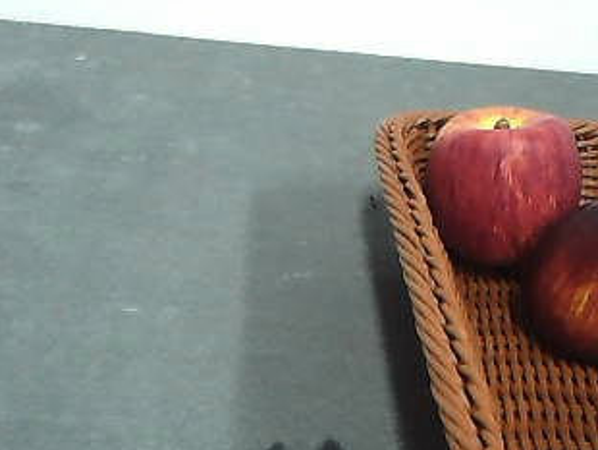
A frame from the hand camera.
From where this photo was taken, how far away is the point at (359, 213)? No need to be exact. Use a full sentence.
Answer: In this image, the depth of the point at (359, 213) is roughly 0.48 m.
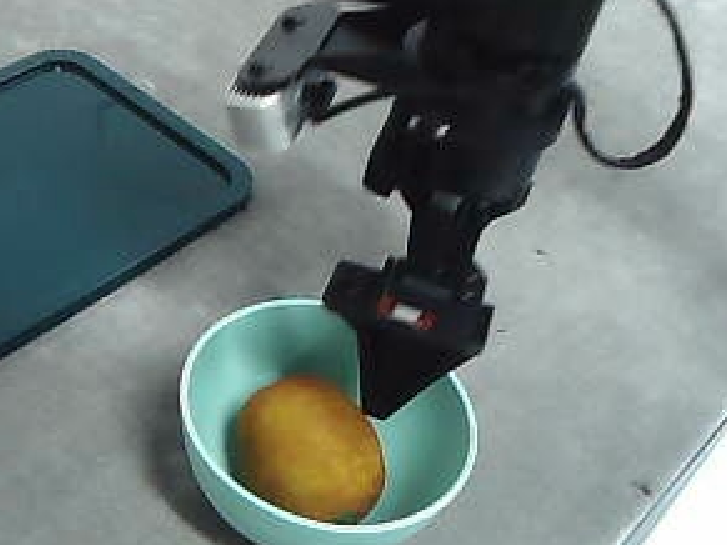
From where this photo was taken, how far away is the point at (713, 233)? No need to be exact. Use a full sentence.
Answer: In this image, the depth of the point at (713, 233) is roughly 0.70 m.
